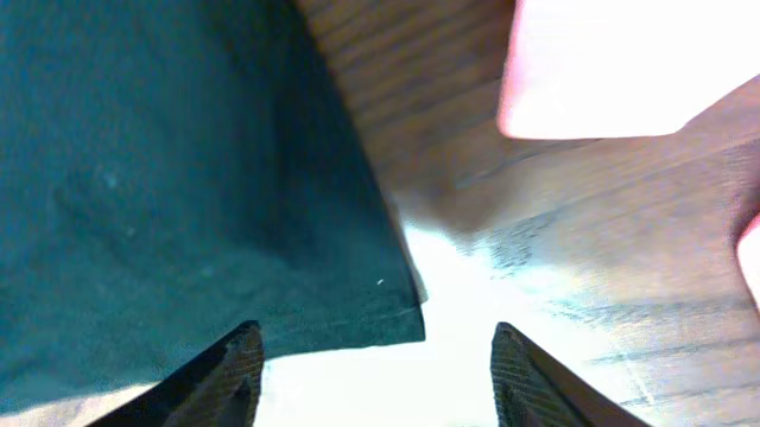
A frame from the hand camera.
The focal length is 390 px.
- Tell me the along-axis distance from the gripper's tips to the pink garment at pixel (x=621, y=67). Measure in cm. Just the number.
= 1.4
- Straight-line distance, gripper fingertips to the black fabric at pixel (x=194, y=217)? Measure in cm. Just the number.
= 6.9
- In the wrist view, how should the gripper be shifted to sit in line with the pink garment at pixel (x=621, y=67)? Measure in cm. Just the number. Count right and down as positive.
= [+5.1, -6.6]
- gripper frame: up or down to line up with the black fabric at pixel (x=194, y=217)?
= up
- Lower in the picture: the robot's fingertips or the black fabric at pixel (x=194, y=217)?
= the robot's fingertips
